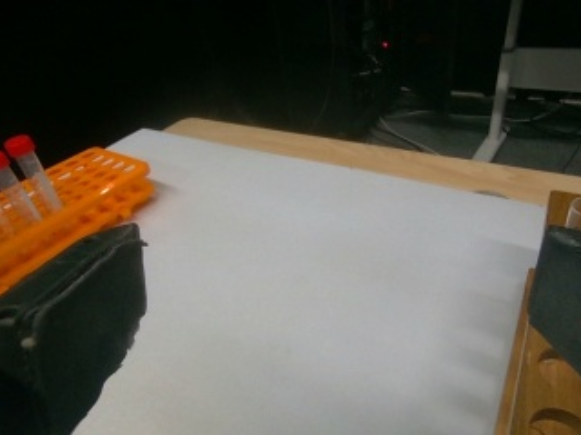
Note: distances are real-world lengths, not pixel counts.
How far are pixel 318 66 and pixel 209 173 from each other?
1.144 metres

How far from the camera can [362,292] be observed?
1.042 feet

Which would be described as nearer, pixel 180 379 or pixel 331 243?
pixel 180 379

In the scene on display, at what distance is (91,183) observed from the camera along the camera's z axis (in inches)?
17.01

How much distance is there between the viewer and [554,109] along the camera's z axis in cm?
176.1

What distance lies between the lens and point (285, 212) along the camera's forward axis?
420 mm

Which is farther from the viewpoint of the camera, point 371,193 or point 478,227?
point 371,193

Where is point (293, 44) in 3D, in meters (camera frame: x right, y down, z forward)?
(0.011, -0.655, 1.485)

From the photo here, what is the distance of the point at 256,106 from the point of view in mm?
1682

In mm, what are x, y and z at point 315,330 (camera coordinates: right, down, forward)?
(19, 85, 295)

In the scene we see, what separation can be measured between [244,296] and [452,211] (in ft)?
0.710

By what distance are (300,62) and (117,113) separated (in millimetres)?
709

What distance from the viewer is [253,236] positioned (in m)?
0.396

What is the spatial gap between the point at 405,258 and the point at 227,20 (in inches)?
56.69

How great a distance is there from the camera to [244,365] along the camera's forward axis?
0.280m

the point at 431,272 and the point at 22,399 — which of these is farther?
the point at 431,272

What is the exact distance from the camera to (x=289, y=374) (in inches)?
10.59
